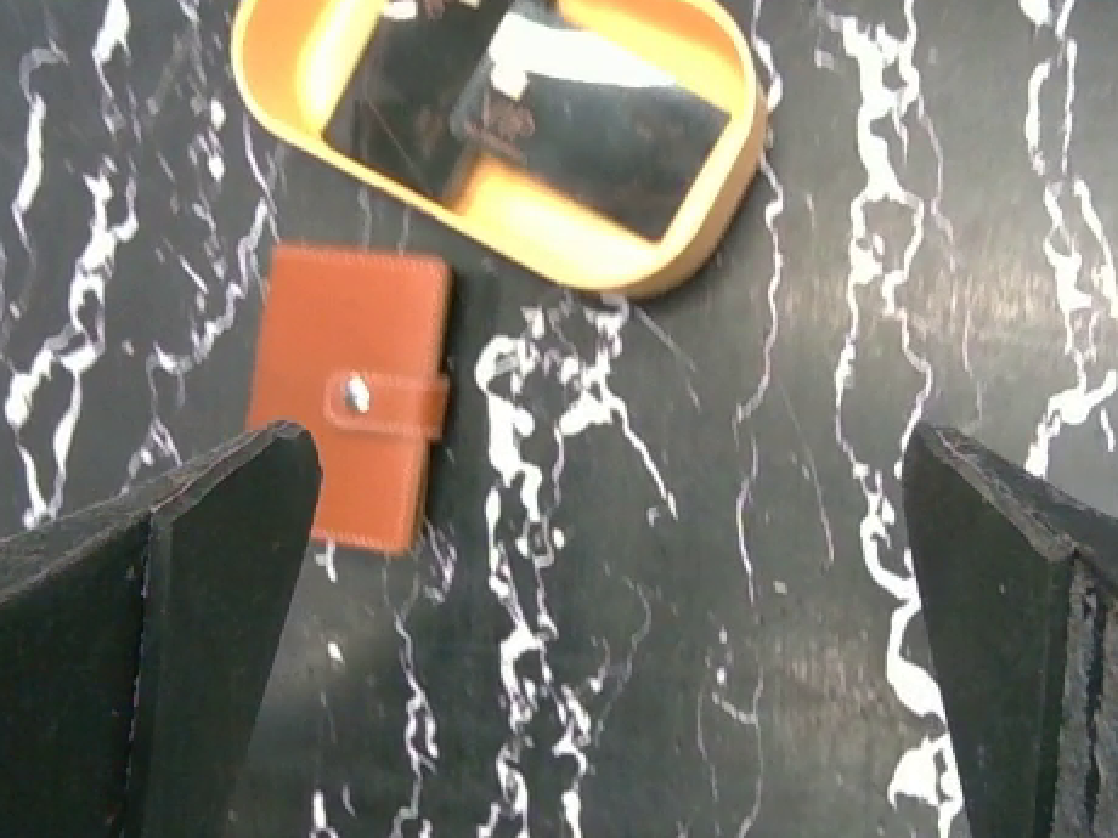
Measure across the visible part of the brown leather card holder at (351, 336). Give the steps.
Physical span ~ 10.4 cm
Edge pixels: (331, 541), (366, 251)
Span in the image = sqrt((366 - 331)**2 + (541 - 251)**2) = 292 px
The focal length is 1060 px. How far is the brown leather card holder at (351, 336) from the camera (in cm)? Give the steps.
Depth = focal length * physical span / span in the image = 1060 * 10.4 / 292 = 37.8 cm
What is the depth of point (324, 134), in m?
0.387
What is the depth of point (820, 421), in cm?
35.6
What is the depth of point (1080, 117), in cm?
34.5
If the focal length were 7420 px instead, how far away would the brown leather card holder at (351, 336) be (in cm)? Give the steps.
Depth = focal length * physical span / span in the image = 7420 * 10.4 / 292 = 264.3 cm
